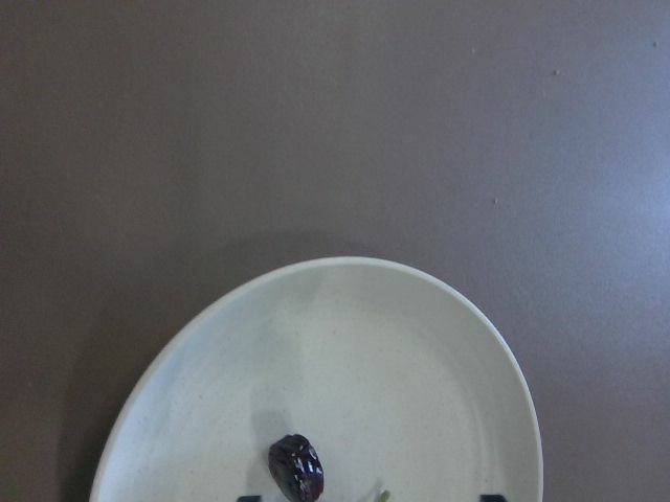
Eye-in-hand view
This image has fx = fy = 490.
How much further away from here is the spot at x=554, y=204 than the spot at x=108, y=98? A rough figure will do. Use a full sentence.
=> The depth gap between the spot at x=108, y=98 and the farther spot at x=554, y=204 is 9 cm.
In three-dimensional space, how far apart are the spot at x=59, y=392 and the spot at x=438, y=375? A rough figure will do. Use a full sentence.
=> A string stretched from the spot at x=59, y=392 to the spot at x=438, y=375 would measure 17 cm.
Along the viewing direction, how far away is the spot at x=59, y=392? A rough figure will do. Use a full sentence.
=> Looking through the camera, the spot at x=59, y=392 is about 20 cm away.
For this image, determine the depth of the spot at x=114, y=119. A rough figure will do. Use a full sentence.
=> The spot at x=114, y=119 has a depth from the camera of 21 cm.
